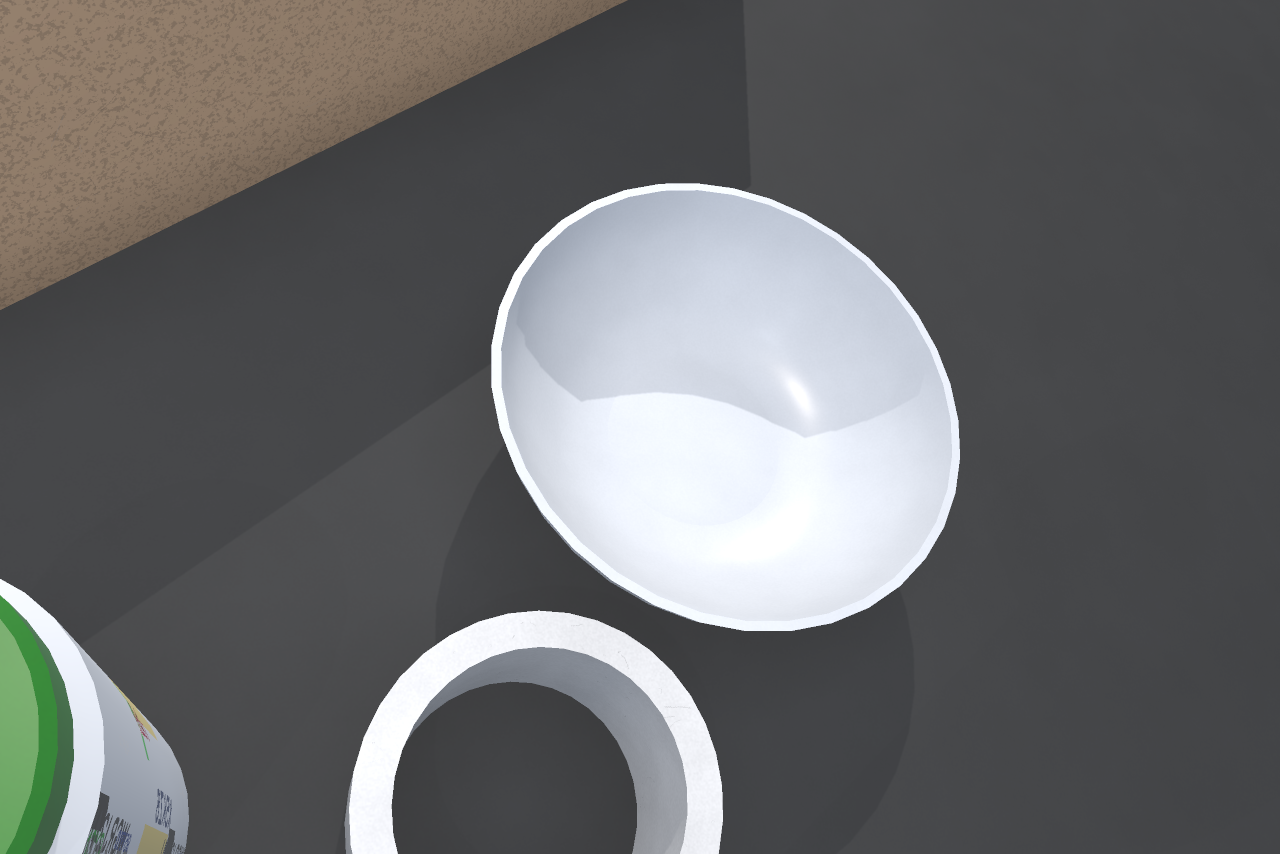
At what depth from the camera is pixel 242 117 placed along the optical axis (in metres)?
0.326

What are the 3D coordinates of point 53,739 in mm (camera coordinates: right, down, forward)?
(-85, 45, 144)

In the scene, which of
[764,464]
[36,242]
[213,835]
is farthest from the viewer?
[764,464]

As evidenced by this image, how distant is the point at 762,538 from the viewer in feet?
1.148

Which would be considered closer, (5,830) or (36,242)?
(5,830)

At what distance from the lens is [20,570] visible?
0.284m

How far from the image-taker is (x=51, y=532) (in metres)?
0.291

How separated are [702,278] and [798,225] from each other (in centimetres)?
4.0

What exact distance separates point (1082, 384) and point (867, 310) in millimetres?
128

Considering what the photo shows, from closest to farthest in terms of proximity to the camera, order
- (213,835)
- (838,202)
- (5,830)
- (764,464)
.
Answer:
(5,830) → (213,835) → (764,464) → (838,202)

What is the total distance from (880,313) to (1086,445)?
0.123m

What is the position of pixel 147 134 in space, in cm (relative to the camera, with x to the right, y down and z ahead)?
(-14.9, -8.8, 30.1)

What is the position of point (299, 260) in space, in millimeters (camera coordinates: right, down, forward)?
(-120, -59, 351)

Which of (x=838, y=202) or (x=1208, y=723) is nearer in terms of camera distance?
(x=1208, y=723)

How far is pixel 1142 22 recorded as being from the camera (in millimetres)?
562

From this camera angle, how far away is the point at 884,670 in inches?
13.68

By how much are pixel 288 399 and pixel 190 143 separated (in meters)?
0.086

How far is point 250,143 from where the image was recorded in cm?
33.9

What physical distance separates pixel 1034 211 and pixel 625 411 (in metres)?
0.242

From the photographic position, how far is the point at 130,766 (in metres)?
0.184

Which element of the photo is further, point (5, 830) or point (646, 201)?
point (646, 201)

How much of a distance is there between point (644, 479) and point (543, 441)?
0.135 feet

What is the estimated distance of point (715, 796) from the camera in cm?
26.5
